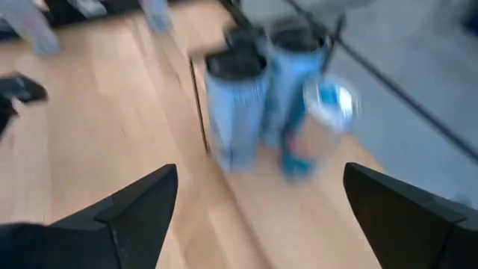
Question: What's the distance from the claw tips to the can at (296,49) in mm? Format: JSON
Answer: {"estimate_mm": 156}

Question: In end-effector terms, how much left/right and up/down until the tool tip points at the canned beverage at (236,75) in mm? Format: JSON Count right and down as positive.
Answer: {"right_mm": -12, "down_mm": -30}

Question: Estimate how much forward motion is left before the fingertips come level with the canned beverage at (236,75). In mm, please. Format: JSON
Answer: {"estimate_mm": 112}

